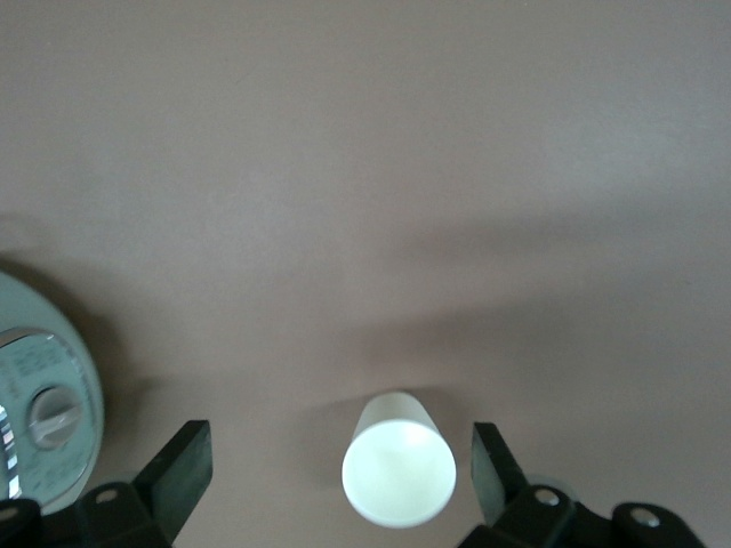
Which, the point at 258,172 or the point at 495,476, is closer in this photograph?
the point at 495,476

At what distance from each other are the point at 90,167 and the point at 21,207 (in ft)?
0.225

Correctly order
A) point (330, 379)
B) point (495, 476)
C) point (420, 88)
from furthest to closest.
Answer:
1. point (330, 379)
2. point (420, 88)
3. point (495, 476)

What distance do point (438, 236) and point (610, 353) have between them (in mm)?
179

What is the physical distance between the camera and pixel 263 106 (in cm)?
35.4

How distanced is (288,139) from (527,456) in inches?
13.32

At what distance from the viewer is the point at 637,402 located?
14.95 inches

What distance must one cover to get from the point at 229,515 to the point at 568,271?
366mm

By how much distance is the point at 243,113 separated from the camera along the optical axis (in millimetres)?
355

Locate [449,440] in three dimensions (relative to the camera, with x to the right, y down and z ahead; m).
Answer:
(0.070, 0.141, 0.385)

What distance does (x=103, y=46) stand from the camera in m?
0.350

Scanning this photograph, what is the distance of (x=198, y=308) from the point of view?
37.4 centimetres

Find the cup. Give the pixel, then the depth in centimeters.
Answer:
[400,473], 30.0 centimeters

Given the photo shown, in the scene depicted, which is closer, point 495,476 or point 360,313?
point 495,476

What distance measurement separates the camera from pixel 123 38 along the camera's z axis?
1.145ft

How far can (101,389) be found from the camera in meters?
0.382

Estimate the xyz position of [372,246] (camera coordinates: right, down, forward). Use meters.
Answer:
(0.003, -0.027, 0.367)

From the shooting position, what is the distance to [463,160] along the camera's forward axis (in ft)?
1.175
